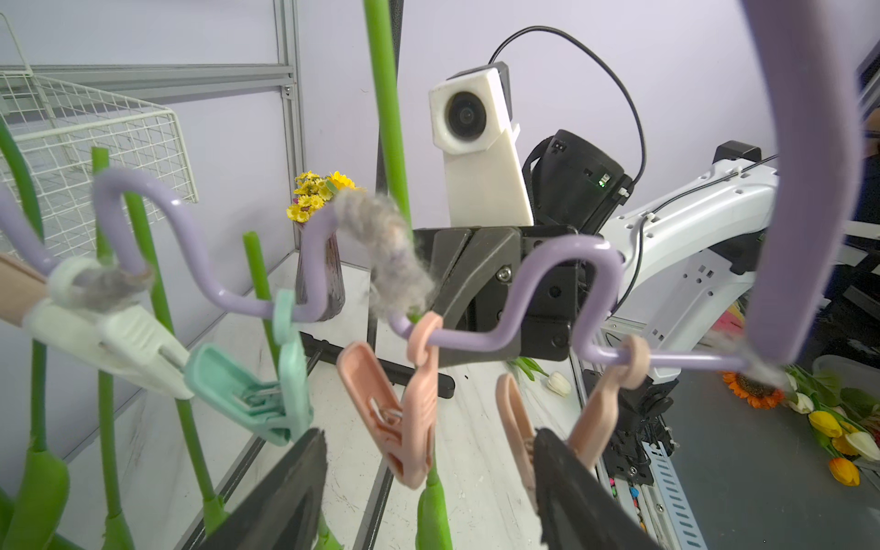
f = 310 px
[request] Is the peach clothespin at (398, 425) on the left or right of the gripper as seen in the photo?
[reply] Left
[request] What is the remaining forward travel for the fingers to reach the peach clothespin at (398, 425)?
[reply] 12 millimetres
